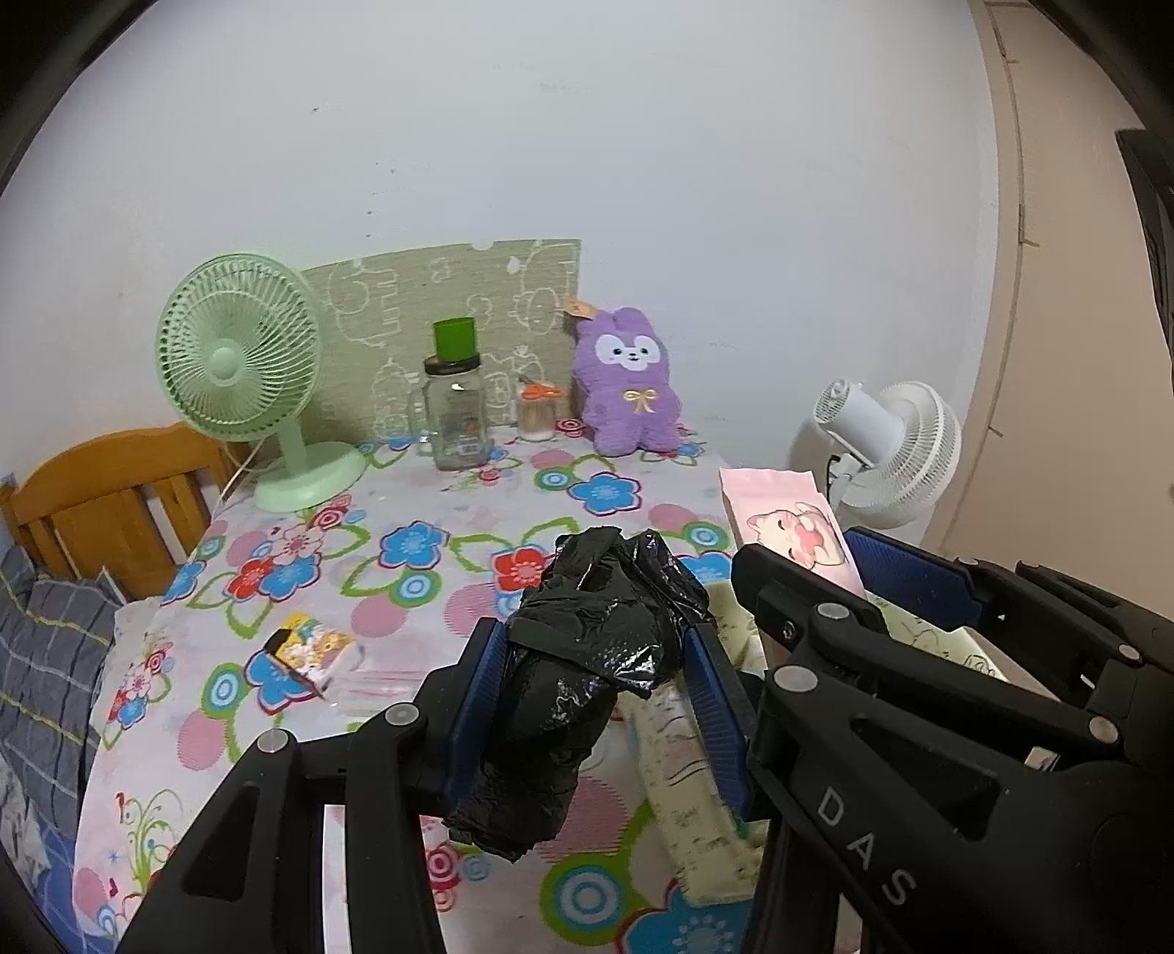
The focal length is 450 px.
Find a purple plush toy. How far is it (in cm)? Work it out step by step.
Position in the image: (621, 359)
Edges: (584, 392), (668, 372)
Size in the image = sqrt((668 - 584)^2 + (392 - 372)^2) = 86 px
True size ≈ 11.8 cm
Distance from the camera = focal length * true size / size in the image = 450 * 11.8 / 86 = 61.7 cm
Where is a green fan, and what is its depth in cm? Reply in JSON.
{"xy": [238, 346], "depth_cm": 32.2}
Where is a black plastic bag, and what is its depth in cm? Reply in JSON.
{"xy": [596, 630], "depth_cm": 9.7}
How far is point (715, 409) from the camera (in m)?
0.759
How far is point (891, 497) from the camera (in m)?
0.626
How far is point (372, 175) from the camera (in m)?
0.432
